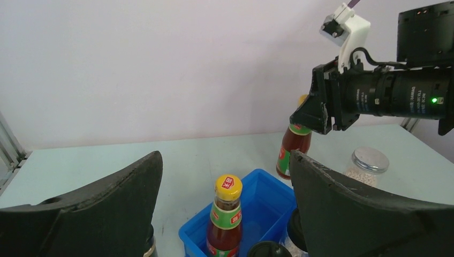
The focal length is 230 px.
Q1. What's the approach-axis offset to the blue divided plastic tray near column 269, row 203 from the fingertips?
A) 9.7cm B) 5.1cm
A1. A

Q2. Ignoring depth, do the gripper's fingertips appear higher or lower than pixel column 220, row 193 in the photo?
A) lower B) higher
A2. B

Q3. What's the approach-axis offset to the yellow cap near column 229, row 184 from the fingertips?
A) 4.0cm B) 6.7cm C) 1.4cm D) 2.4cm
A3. A

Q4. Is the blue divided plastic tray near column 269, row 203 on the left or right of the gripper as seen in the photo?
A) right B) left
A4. A

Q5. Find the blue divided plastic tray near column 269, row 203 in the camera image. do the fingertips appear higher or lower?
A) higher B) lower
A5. A

